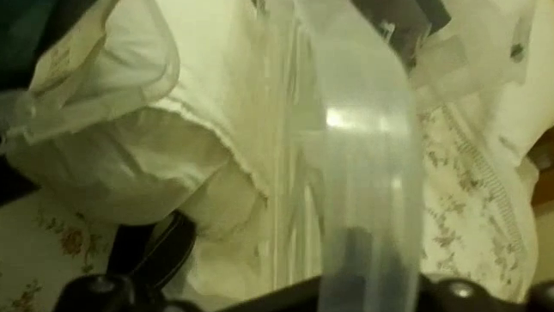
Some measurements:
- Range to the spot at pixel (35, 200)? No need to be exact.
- 52 centimeters.
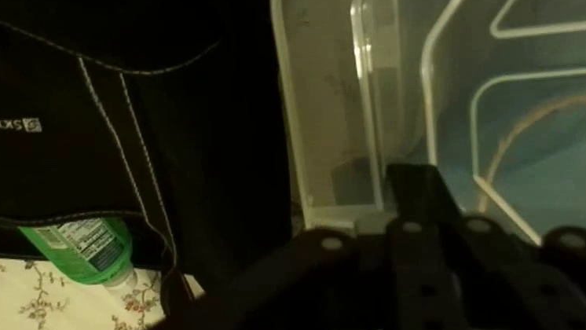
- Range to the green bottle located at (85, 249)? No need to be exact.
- 49 centimeters.
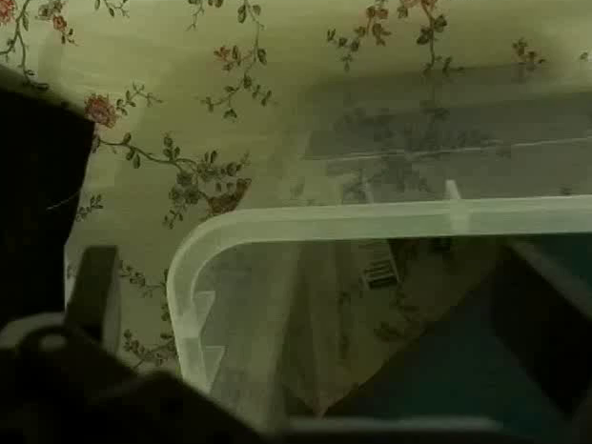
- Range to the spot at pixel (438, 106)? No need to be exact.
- 42 centimeters.
